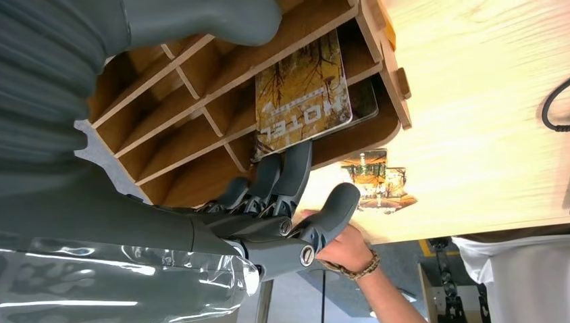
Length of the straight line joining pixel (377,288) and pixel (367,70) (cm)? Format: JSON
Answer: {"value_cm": 40.3}
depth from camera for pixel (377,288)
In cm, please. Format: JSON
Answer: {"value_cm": 43.6}
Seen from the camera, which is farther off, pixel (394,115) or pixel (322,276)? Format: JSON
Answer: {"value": "pixel (322,276)"}
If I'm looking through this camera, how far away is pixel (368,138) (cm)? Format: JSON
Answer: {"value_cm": 13.6}
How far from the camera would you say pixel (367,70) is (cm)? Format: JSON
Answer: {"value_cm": 12.3}
